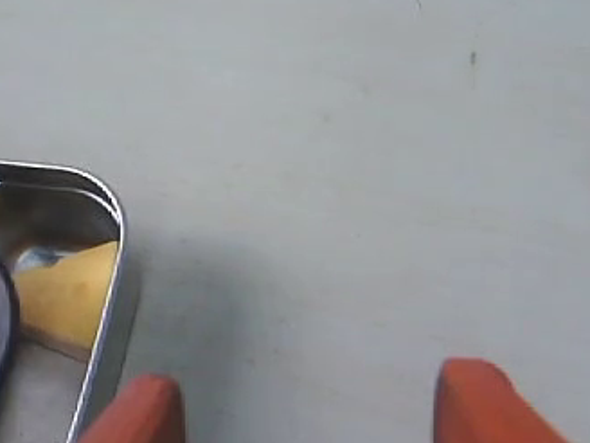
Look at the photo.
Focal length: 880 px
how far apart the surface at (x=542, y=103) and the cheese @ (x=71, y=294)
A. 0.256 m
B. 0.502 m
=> A
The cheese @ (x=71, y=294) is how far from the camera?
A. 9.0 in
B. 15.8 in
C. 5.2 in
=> B
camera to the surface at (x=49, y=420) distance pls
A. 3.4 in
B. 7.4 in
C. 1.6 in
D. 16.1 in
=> D
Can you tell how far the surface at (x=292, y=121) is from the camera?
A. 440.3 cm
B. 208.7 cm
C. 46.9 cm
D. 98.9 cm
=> C
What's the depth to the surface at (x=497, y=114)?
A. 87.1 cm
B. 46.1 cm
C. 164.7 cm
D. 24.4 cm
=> B
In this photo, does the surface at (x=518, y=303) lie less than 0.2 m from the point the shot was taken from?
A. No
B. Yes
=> A
